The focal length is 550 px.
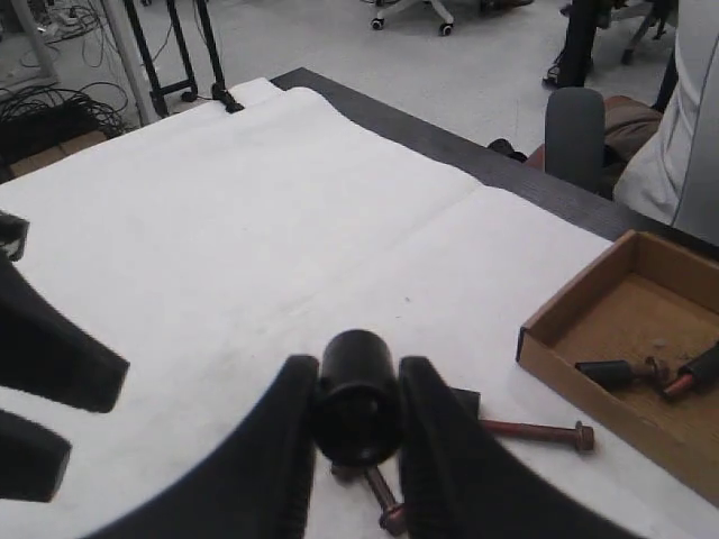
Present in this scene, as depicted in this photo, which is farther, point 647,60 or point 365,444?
point 647,60

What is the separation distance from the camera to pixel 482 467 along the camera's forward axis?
0.250 feet

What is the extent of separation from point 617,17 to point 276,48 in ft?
5.255

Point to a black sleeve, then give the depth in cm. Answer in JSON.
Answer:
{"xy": [357, 395], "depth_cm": 10.6}

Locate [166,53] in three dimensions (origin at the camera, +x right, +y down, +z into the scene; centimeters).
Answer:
(-93.2, -92.9, 268.9)

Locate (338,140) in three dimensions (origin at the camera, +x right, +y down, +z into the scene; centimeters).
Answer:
(-2.5, -12.8, 67.7)

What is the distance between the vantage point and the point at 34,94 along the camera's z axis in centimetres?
239.1

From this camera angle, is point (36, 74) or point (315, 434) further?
point (36, 74)

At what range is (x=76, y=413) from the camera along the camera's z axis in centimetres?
40.5

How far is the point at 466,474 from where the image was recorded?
0.244 ft

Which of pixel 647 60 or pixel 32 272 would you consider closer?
pixel 32 272

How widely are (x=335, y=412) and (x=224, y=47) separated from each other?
292.1 centimetres

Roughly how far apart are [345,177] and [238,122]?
0.196 meters

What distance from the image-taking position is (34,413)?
407 mm

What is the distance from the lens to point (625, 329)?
1.416 feet

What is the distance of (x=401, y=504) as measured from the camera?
0.335 meters

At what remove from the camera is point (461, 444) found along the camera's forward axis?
8.2cm

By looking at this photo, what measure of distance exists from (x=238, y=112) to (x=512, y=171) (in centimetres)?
36.9
